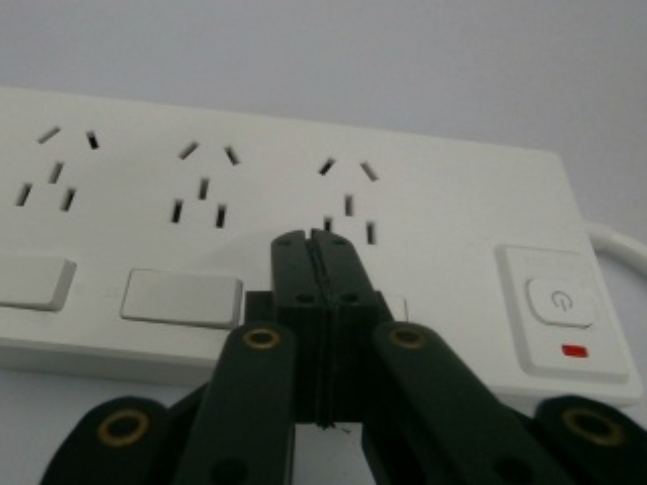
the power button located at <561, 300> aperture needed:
1.7 cm
